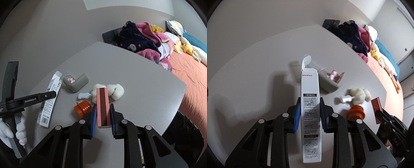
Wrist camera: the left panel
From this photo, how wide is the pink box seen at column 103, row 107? 18 mm
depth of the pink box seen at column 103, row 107 111 mm
